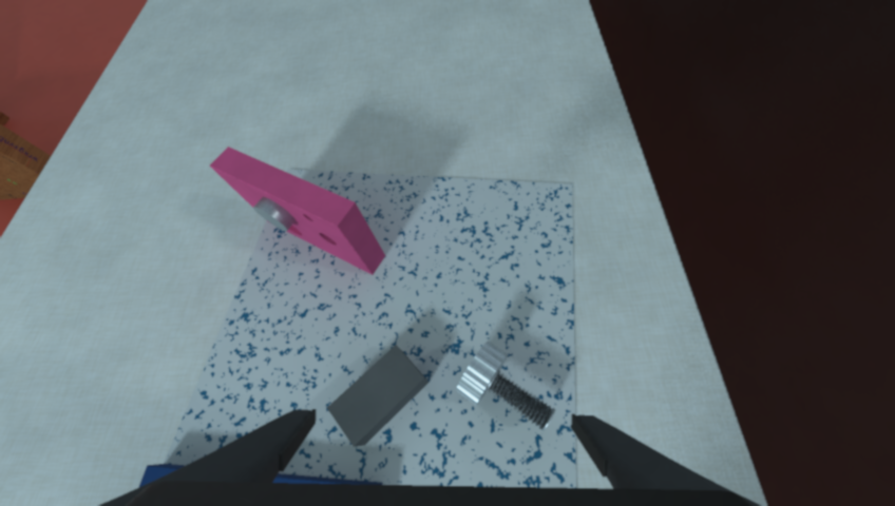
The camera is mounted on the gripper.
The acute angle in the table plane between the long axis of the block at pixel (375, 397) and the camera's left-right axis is 43°.
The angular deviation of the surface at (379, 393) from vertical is 90°.
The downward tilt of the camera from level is 63°.
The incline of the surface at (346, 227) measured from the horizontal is 90°.
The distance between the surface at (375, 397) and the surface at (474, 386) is 2.6 in.
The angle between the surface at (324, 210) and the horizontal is 0°.
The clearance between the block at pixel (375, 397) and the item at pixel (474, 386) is 0.9 in.
